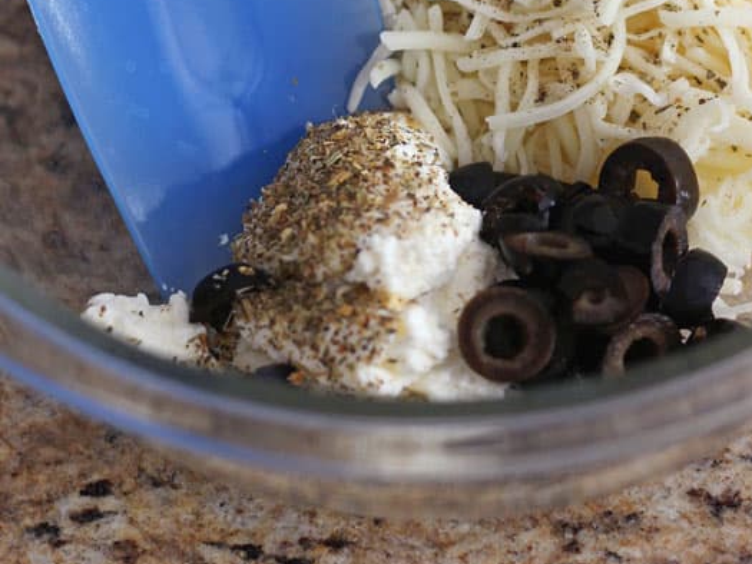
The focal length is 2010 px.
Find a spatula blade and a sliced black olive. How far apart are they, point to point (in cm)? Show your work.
Spatula blade: at (196, 9), depth ≈ 36.9 cm
Sliced black olive: at (507, 334), depth ≈ 31.4 cm
Offset across the image ≈ 7.6 cm
Depth offset = 36.9 - 31.4 = 5.5 cm
Total distance = sqrt(offset across the image^2 + depth offset^2) = sqrt(7.6^2 + 5.5^2) = 9.4 cm
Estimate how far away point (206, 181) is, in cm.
36.3
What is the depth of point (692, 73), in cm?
36.2
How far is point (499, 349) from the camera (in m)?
0.314
